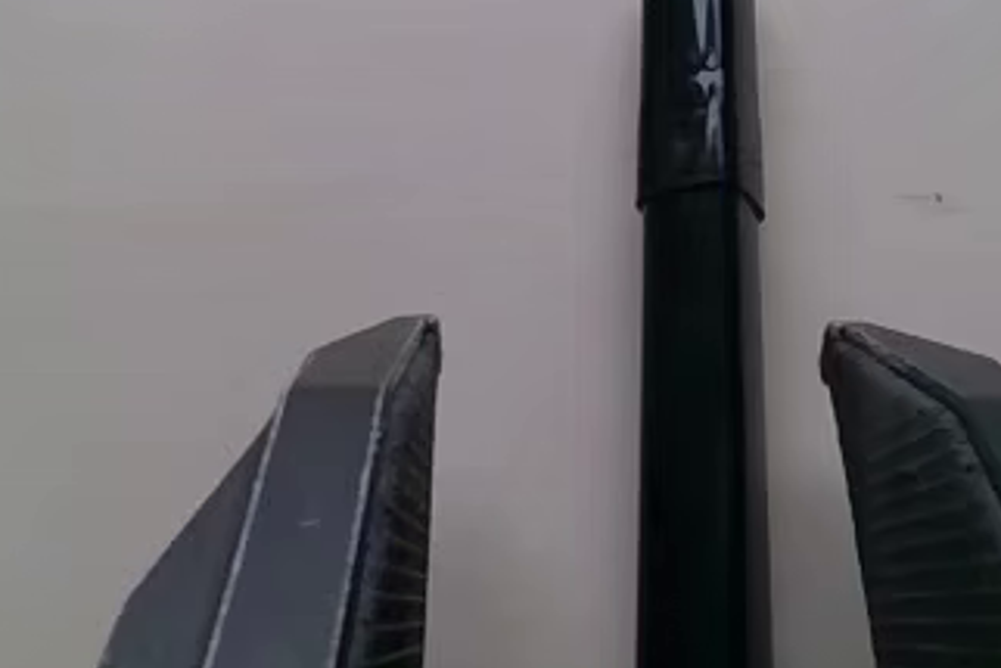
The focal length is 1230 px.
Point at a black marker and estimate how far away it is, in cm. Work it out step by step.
Pixel: (697, 573)
Opposite edges: (641, 470), (763, 470)
Size in pixels = 763 - 641 = 122 px
True size ~ 1.0 cm
Distance = focal length * true size / size in pixels = 1230 * 1.0 / 122 = 10.1 cm
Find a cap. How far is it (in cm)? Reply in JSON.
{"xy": [697, 60], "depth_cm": 11.6}
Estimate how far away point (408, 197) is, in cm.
12.8
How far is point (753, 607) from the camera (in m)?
0.100
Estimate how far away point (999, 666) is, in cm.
6.8
